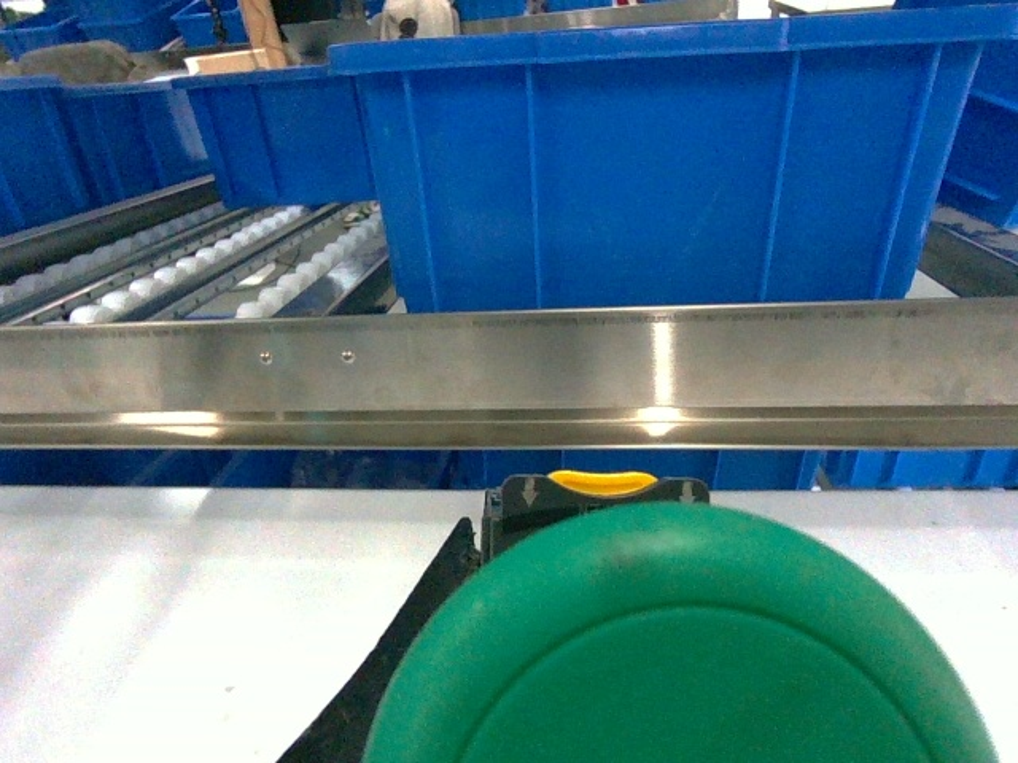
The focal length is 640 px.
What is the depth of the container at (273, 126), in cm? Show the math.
Physical size: about 16.6 cm
Edge pixels: (268, 71), (280, 202)
Size in pixels = sqrt((280 - 268)^2 + (202 - 71)^2) = 132 px
Distance from the camera = focal length * physical size / size in pixels = 640 * 16.6 / 132 = 80.5 cm
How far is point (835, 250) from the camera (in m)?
0.37
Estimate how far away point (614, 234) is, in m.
0.38
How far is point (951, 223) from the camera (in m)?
0.50
